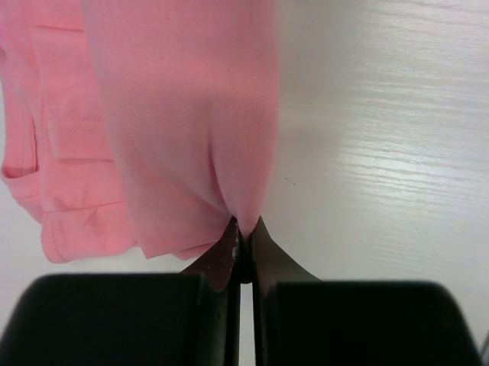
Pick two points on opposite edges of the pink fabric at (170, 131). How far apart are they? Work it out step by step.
True size ≈ 15.4 cm
Edges: (7, 131), (275, 131)
Apparent size = 275 - 7 = 268 px
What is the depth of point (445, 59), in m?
0.14
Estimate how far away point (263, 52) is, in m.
0.15
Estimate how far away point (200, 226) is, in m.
0.16
